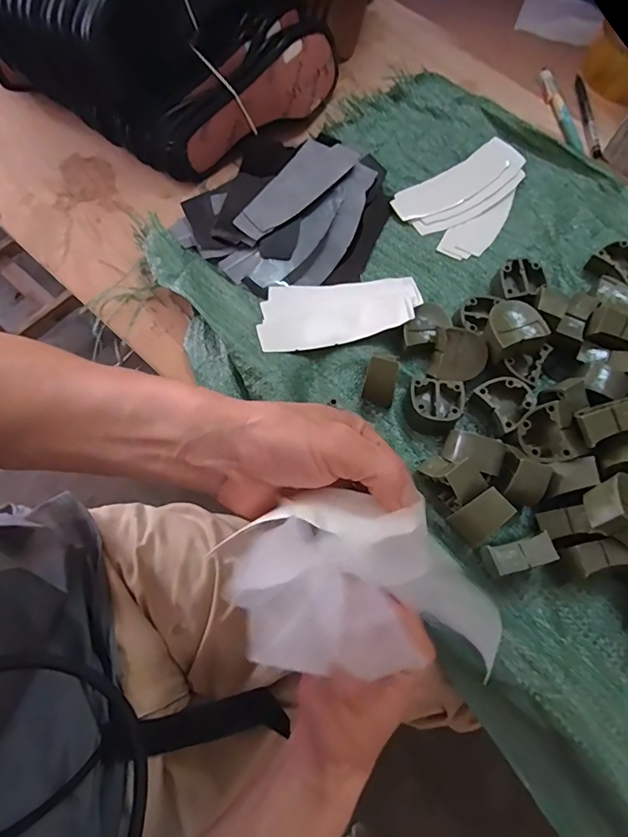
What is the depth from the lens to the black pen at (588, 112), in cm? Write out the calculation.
Edge pixels: (577, 74), (596, 159)
Physical size across the view ≈ 9.9 cm
Size in pixels = sqrt((596 - 577)^2 + (159 - 74)^2) = 87 px
Focal length ≈ 470 px
Distance = focal length * physical size / size in pixels = 470 * 9.9 / 87 = 53.5 cm
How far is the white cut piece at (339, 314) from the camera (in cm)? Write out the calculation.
Edge pixels: (261, 313), (422, 302)
Physical size across the view ≈ 14.5 cm
Size in pixels = sqrt((422 - 261)^2 + (313 - 302)^2) = 161 px
Distance = focal length * physical size / size in pixels = 470 * 14.5 / 161 = 42.3 cm
